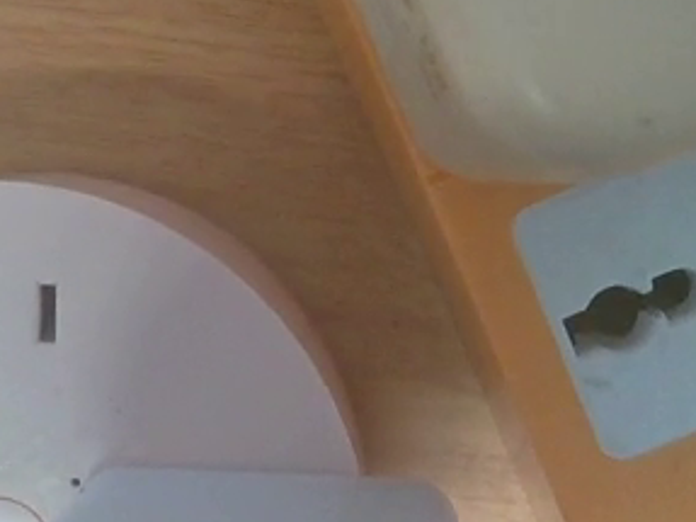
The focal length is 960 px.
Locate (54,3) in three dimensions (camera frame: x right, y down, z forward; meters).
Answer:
(-0.045, -0.040, 0.144)

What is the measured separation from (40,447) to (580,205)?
2.97 inches

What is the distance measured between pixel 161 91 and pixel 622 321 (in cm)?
7.5

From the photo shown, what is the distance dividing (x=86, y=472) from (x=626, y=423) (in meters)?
0.07

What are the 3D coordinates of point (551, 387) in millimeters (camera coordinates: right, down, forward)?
(25, 16, 122)

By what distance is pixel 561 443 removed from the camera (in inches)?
4.85

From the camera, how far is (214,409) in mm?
123

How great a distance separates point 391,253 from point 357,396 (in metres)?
0.02

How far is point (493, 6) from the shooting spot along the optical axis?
0.06m

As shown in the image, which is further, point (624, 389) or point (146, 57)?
point (146, 57)

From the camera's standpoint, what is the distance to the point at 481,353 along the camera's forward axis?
0.14m

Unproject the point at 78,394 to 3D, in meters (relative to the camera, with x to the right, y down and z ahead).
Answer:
(-0.035, 0.018, 0.122)

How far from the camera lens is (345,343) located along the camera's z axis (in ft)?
0.50

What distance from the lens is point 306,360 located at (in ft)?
0.40

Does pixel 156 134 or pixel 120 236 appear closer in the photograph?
pixel 120 236

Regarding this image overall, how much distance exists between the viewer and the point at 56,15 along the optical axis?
0.474 feet

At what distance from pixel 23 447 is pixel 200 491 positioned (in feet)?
0.09

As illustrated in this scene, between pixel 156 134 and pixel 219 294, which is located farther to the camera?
pixel 156 134

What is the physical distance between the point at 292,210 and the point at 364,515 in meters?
0.06

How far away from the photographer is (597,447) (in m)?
0.12

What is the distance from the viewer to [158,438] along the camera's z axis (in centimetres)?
12.3
